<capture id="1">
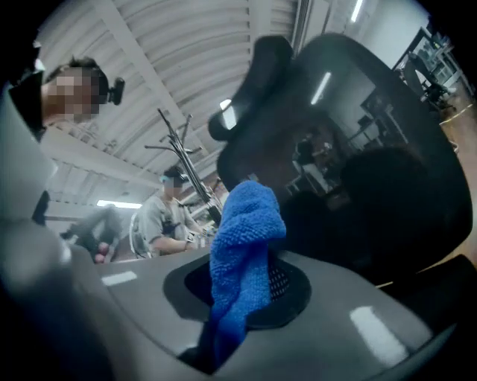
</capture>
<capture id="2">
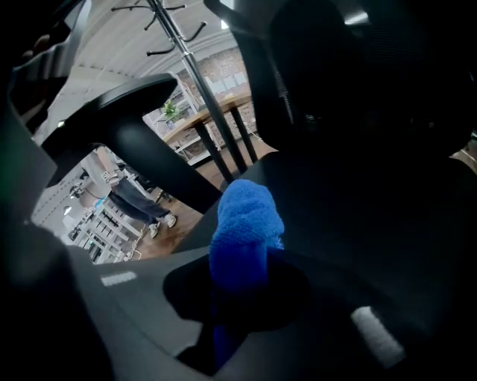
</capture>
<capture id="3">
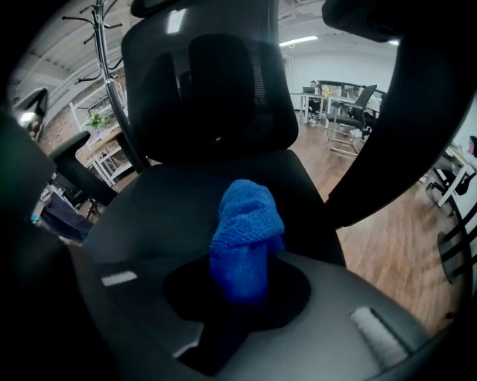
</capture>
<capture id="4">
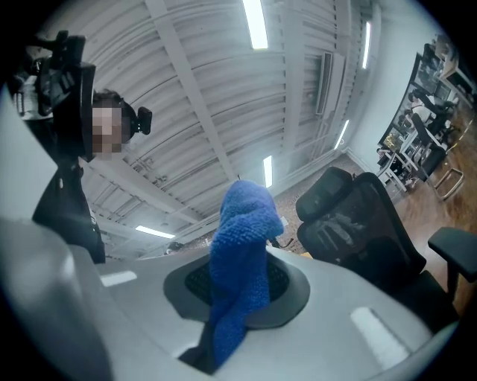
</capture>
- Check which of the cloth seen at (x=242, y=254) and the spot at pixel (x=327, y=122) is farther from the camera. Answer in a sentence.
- Comparing the spot at pixel (x=327, y=122) and the cloth seen at (x=242, y=254), the more distant object is the spot at pixel (x=327, y=122).
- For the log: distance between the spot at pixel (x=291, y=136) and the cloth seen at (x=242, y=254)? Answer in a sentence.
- Taking depth into account, the spot at pixel (x=291, y=136) and the cloth seen at (x=242, y=254) are 291 cm apart.
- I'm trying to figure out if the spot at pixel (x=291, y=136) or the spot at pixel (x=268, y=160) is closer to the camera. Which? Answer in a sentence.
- The nearer to the camera, of the spot at pixel (x=291, y=136) and the spot at pixel (x=268, y=160), is the spot at pixel (x=268, y=160).
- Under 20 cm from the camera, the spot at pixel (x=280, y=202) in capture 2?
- yes
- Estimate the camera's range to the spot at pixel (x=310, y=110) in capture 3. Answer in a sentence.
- Looking through the camera, the spot at pixel (x=310, y=110) in capture 3 is about 284 cm away.
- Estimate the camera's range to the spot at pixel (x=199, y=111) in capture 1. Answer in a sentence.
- The depth of the spot at pixel (x=199, y=111) in capture 1 is 190 cm.
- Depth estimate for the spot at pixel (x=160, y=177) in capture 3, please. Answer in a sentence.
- The camera sees the spot at pixel (x=160, y=177) in capture 3 at a depth of 28 cm.
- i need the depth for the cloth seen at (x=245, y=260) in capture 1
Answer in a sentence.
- The camera depth at the cloth seen at (x=245, y=260) in capture 1 is 7 cm.
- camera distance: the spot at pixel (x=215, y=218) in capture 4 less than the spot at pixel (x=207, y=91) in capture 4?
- no
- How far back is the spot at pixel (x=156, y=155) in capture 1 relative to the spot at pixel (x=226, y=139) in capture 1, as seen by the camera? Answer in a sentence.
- The depth gap between the spot at pixel (x=226, y=139) in capture 1 and the farther spot at pixel (x=156, y=155) in capture 1 is 182 cm.
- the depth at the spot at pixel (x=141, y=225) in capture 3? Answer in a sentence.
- The distance from the camera to the spot at pixel (x=141, y=225) in capture 3 is 17 cm.
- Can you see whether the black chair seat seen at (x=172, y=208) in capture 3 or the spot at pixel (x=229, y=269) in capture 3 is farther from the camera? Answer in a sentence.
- Checking the black chair seat seen at (x=172, y=208) in capture 3 against the spot at pixel (x=229, y=269) in capture 3, the farther from the camera turns out to be the black chair seat seen at (x=172, y=208) in capture 3.
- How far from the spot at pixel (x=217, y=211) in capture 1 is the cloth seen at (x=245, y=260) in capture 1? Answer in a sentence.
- The segment joining the cloth seen at (x=245, y=260) in capture 1 and the spot at pixel (x=217, y=211) in capture 1 has a length of 50 cm.
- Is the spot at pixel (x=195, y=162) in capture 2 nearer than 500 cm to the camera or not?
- yes
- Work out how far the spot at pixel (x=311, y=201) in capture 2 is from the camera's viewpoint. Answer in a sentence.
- The camera is separated from the spot at pixel (x=311, y=201) in capture 2 by 12 cm.
